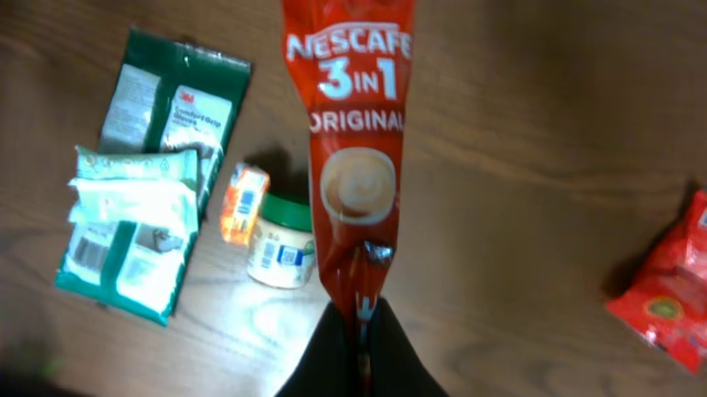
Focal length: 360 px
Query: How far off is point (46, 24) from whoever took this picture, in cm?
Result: Around 39.2 cm.
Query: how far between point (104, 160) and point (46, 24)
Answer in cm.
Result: Around 17.9 cm.
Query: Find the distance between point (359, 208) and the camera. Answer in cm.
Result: Around 8.2 cm.
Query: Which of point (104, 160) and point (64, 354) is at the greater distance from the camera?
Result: Point (64, 354).
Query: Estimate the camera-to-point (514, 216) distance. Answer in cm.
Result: Around 38.7 cm.
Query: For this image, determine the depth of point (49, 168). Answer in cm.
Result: Around 40.2 cm.
